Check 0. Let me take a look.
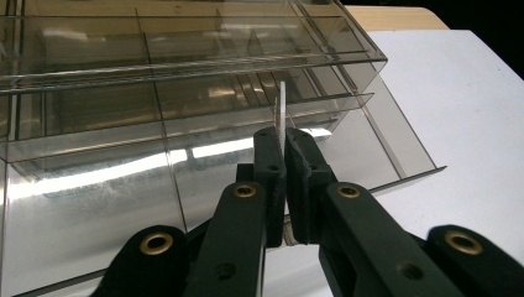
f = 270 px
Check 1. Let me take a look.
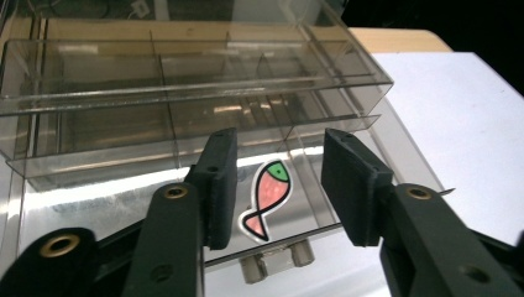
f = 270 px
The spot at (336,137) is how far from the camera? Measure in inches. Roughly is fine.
4

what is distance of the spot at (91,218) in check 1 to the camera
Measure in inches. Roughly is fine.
7

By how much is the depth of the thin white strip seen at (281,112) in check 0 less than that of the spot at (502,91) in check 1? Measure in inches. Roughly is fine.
13

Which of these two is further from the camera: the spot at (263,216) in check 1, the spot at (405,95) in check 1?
spot at (405,95) in check 1

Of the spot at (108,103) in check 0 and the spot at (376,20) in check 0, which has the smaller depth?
spot at (108,103) in check 0

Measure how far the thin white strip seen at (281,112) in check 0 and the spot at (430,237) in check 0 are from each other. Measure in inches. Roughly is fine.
3

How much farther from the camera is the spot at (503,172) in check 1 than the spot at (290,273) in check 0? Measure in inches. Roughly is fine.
5

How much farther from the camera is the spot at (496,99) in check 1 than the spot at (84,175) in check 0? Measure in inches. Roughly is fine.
9

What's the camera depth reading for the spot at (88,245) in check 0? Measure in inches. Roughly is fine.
7

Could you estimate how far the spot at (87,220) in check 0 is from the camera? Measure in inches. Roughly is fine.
7

